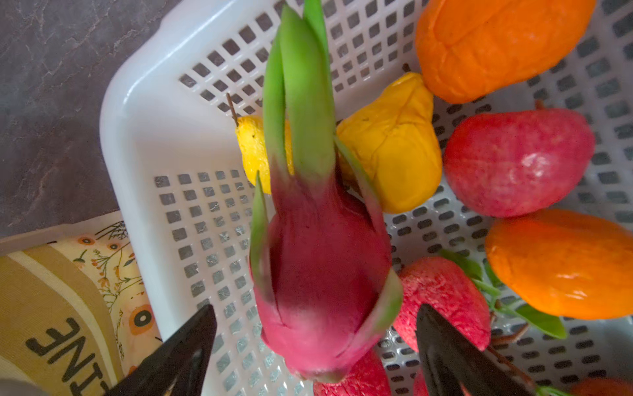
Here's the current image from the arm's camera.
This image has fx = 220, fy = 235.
If this photo were mirrored by mistake, on which side of the dragon fruit at (328, 287) would the orange fruit at (559, 254) appear, right or left? Left.
From the viewpoint of someone looking back toward the camera, is the orange fruit at (559, 254) on their left or right? Left.
